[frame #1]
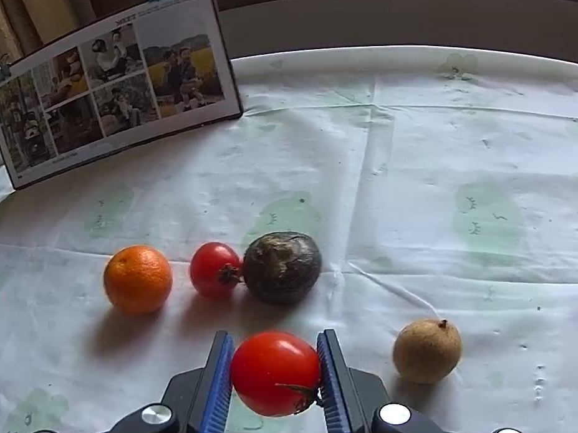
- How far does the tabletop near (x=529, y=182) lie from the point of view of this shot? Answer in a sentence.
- It's roughly 20.8cm from the lens.
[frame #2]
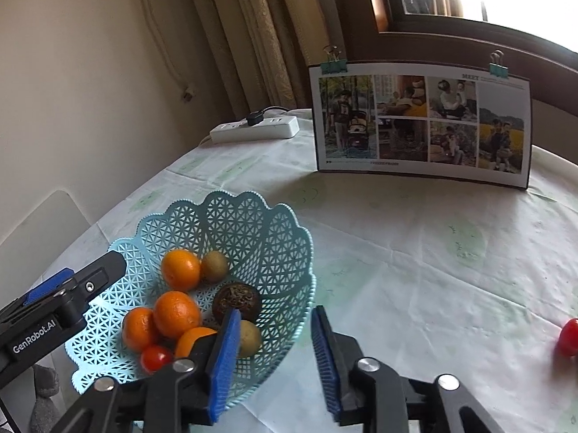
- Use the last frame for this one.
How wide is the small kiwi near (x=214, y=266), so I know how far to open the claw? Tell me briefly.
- Maybe 2.6cm.
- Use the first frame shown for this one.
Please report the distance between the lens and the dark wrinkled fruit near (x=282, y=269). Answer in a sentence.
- The camera is 17.8cm from the dark wrinkled fruit near (x=282, y=269).
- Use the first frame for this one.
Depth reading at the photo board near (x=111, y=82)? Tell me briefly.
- 34.0cm.
